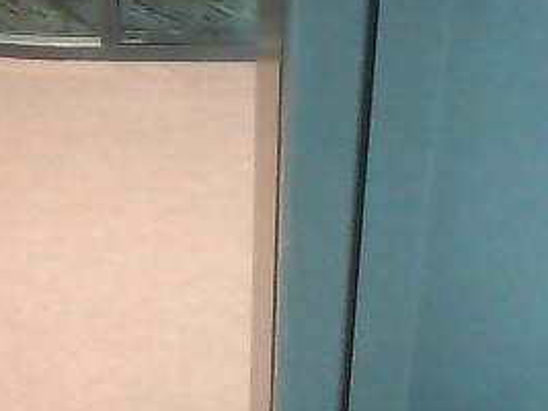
Please determine whether the surface at (436, 364) is closer to the camera than the surface at (468, 72).
1: No
2: Yes
Answer:
1
For the surface at (343, 358) and the surface at (150, 329), whose distance to the camera is larger?
1: the surface at (343, 358)
2: the surface at (150, 329)
Answer:
2
Let me know the depth of the surface at (546, 247).
1: 12.6 centimeters
2: 21.0 centimeters
3: 58.4 centimeters
4: 35.1 centimeters
Answer:
4
Please report the distance between the lens and the surface at (419, 270).
1: 17.4 centimeters
2: 24.4 centimeters
3: 34.3 centimeters
Answer:
3
Is the surface at (475, 54) less than 70 centimeters away from where the picture was taken?
1: Yes
2: No
Answer:
1
